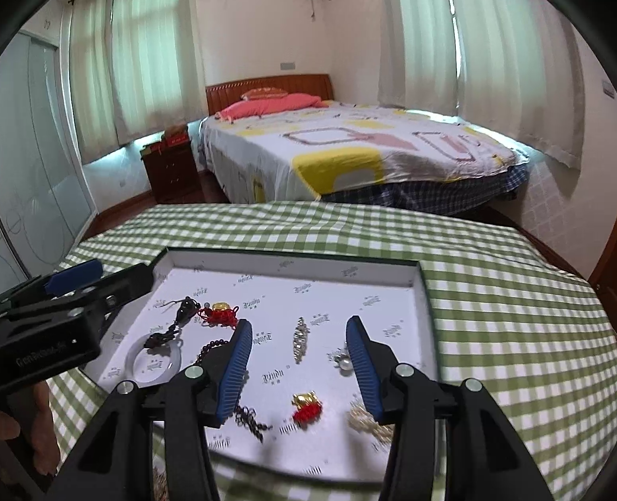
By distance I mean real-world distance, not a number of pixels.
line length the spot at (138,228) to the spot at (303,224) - 0.365m
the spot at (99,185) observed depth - 1.714m
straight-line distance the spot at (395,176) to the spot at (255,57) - 2.369m
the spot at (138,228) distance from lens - 0.437m
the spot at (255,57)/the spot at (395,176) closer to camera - the spot at (395,176)
